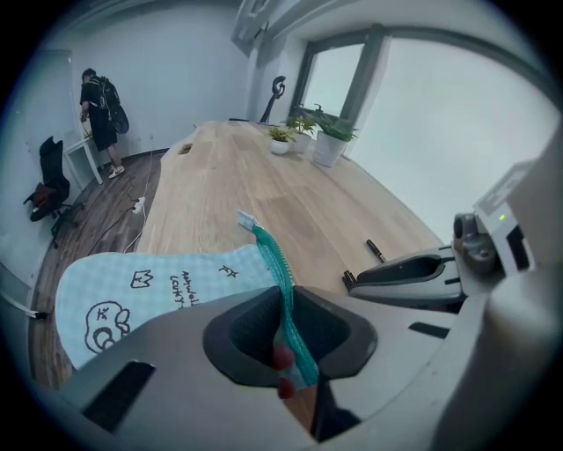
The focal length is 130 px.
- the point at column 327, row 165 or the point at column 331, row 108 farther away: The point at column 331, row 108.
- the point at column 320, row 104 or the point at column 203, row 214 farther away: The point at column 320, row 104.
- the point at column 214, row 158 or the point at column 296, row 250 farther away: The point at column 214, row 158.
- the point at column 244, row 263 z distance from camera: 136 mm.
